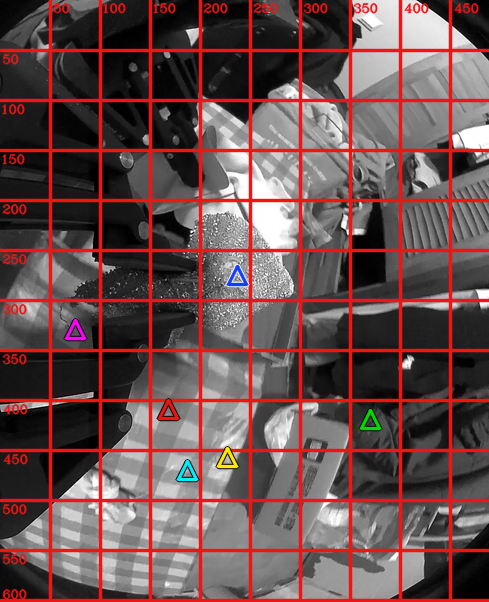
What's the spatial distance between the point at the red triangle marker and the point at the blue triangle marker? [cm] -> ~24.8 cm.
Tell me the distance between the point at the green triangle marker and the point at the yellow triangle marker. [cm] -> ~28.8 cm.
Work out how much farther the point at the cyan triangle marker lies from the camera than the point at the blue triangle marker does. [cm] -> ~14.4 cm.
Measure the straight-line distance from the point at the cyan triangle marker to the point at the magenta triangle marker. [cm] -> ~25.6 cm.
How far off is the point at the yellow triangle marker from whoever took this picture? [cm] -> ~29.3 cm.
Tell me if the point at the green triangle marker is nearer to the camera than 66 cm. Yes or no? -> Yes.
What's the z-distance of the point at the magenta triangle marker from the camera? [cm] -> ~22.1 cm.
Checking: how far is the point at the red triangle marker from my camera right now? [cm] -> ~27.5 cm.
